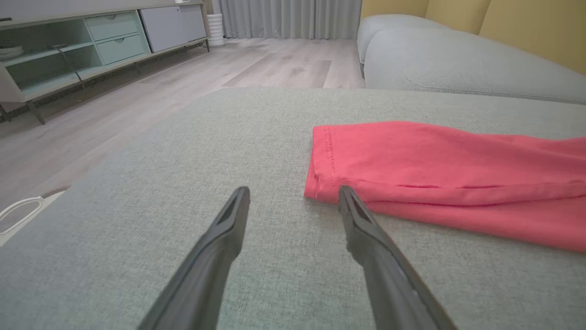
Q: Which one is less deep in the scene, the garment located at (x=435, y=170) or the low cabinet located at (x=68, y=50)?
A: garment
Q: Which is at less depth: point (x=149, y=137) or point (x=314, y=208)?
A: point (x=314, y=208)
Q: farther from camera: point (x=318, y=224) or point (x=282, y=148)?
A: point (x=282, y=148)
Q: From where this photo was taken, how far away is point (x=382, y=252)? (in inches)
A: 2.8
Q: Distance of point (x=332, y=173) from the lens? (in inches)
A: 7.0
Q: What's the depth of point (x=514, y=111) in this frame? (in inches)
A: 11.2
